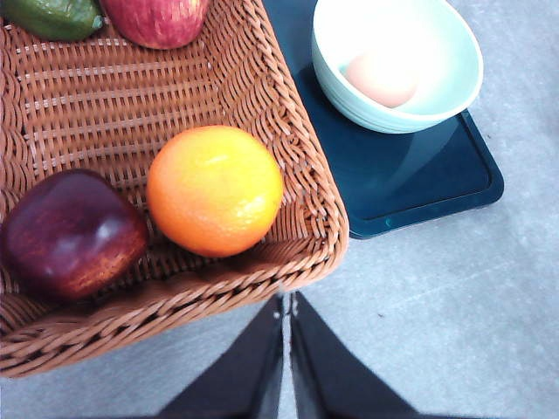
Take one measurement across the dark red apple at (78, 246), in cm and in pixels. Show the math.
Real size ≈ 5.6 cm
Opposite edges: (24, 196), (113, 278)
Size in the image = sqrt((113 - 24)^2 + (278 - 196)^2) = 121 px
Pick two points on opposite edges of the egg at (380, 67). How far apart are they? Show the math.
Real size ≈ 5.8 cm
Opposite edges: (360, 55), (416, 88)
Size in the image = sqrt((416 - 360)^2 + (88 - 55)^2) = 65 px
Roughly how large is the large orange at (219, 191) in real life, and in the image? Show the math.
Real size ≈ 7.3 cm
Opposite edges: (155, 157), (273, 221)
Size in the image = sqrt((273 - 155)^2 + (221 - 157)^2) = 134 px
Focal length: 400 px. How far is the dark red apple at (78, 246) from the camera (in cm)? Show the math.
Depth = focal length * real size / size in the image = 400 * 5.6 / 121 = 18.5 cm
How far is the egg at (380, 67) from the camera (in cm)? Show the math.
Depth = focal length * real size / size in the image = 400 * 5.8 / 65 = 35.7 cm
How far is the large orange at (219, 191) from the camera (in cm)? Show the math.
Depth = focal length * real size / size in the image = 400 * 7.3 / 134 = 21.8 cm
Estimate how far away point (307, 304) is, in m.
0.116
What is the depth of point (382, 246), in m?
0.302
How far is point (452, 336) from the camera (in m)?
0.290
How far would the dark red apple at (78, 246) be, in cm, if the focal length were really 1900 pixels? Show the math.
Depth = focal length * real size / size in the image = 1900 * 5.6 / 121 = 87.9 cm
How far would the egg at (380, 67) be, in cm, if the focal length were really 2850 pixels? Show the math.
Depth = focal length * real size / size in the image = 2850 * 5.8 / 65 = 254.3 cm
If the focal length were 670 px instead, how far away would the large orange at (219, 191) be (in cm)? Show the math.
Depth = focal length * real size / size in the image = 670 * 7.3 / 134 = 36.5 cm
